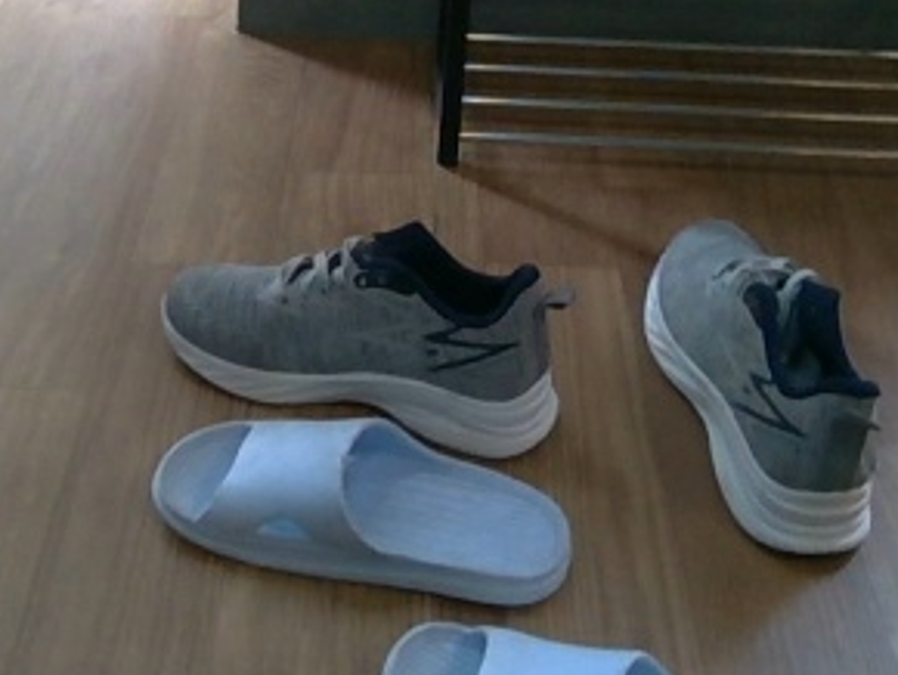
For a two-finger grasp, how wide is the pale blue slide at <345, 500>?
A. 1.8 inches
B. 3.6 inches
B
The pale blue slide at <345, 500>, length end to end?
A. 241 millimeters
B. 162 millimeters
A
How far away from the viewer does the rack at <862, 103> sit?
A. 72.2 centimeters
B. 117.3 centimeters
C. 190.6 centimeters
B
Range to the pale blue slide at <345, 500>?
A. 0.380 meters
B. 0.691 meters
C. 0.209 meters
B
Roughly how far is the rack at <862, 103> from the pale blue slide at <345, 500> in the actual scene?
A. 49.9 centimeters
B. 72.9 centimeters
B
